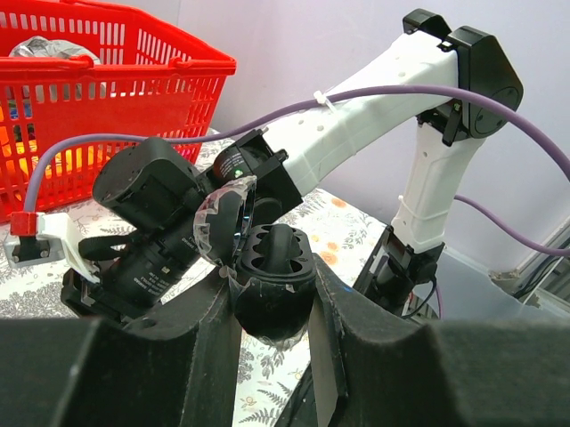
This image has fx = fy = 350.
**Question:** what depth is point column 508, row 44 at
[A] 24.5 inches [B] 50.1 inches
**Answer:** [A]

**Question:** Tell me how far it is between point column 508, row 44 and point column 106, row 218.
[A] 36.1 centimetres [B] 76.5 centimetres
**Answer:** [B]

